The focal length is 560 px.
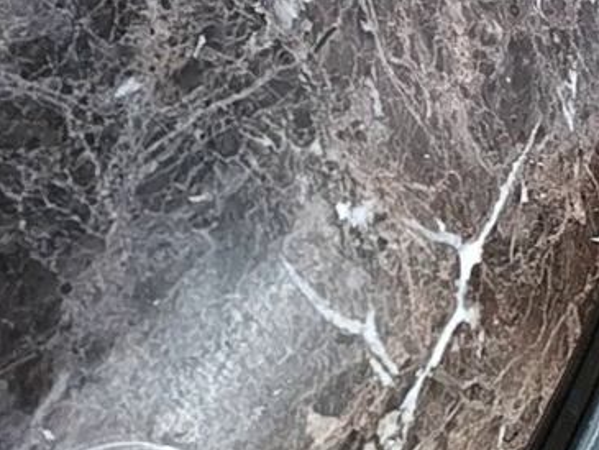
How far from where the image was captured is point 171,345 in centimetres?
16.5

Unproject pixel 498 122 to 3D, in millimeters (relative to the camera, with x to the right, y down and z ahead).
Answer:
(100, -51, 268)

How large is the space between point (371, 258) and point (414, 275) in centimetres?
2.4

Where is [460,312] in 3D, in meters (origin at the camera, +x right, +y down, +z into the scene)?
(0.072, 0.039, 0.242)

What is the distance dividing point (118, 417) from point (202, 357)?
3.3 centimetres

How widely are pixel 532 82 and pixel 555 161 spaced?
4.6cm

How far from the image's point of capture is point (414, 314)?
0.225 m

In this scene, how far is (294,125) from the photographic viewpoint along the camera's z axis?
0.196 metres

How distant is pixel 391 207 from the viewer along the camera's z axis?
0.220m

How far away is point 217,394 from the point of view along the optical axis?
6.80 inches

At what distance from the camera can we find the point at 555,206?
29.5 cm

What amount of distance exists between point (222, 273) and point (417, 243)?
0.293 feet

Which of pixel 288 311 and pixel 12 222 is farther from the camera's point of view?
pixel 288 311

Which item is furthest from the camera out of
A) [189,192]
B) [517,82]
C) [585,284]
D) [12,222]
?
[585,284]

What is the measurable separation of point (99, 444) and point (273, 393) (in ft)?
0.201

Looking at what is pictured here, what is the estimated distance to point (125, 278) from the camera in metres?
0.158

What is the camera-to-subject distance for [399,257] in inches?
8.72

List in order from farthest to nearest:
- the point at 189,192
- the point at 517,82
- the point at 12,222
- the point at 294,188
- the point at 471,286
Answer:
the point at 517,82
the point at 471,286
the point at 294,188
the point at 189,192
the point at 12,222

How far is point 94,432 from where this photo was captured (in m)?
0.149

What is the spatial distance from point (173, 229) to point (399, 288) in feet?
0.318

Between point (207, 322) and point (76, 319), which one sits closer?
point (76, 319)

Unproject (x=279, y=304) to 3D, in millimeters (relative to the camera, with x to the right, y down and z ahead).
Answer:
(-7, 27, 188)

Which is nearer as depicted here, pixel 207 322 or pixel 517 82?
pixel 207 322
